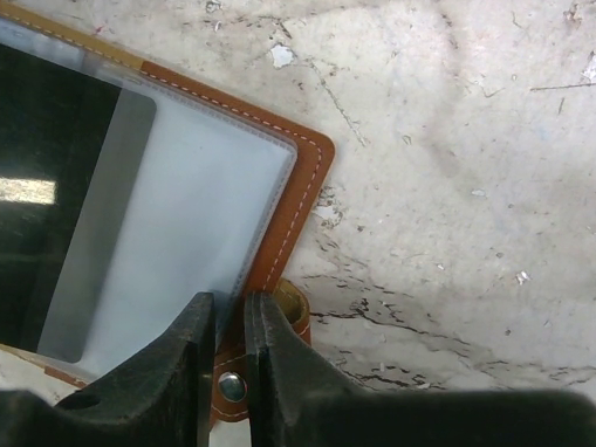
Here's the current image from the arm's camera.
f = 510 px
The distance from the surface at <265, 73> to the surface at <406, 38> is 0.039 meters.
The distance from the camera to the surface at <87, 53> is 0.136 meters.
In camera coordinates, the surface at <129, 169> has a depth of 0.140 meters.
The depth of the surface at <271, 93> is 0.142 meters.
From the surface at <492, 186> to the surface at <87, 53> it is 0.118 meters.
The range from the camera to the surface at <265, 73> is 0.141 meters.
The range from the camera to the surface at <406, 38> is 0.138 meters.
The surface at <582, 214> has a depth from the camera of 0.147 meters.
